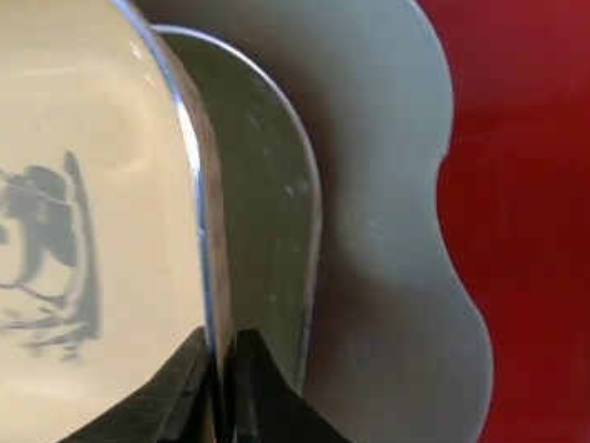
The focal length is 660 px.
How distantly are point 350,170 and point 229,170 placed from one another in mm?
35

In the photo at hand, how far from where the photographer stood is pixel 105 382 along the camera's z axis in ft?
0.595

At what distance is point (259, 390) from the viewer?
0.327ft

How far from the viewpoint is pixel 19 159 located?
17.5 centimetres

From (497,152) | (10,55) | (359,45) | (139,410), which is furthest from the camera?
(497,152)

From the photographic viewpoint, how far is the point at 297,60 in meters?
0.148

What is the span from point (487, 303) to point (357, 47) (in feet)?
0.296

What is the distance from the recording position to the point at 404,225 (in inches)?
5.48

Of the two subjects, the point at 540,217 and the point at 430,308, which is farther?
the point at 540,217

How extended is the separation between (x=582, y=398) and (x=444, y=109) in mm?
104

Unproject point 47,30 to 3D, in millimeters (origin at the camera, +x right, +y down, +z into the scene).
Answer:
(-62, -47, 161)

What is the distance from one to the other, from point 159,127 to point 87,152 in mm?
22

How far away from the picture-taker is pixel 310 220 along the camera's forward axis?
0.157 m

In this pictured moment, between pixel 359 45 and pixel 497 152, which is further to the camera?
pixel 497 152

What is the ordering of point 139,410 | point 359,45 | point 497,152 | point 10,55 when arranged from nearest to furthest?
point 139,410
point 359,45
point 10,55
point 497,152

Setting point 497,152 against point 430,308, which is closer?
point 430,308

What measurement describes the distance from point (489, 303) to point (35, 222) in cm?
13.1

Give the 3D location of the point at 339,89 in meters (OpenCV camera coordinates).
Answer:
(0.009, -0.028, 0.144)

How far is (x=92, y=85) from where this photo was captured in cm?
16.7

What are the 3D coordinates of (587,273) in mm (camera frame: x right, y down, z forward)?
(80, 15, 184)

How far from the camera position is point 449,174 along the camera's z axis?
0.193m

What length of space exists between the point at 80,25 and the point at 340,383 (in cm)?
10.7

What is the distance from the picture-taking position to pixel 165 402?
100 mm
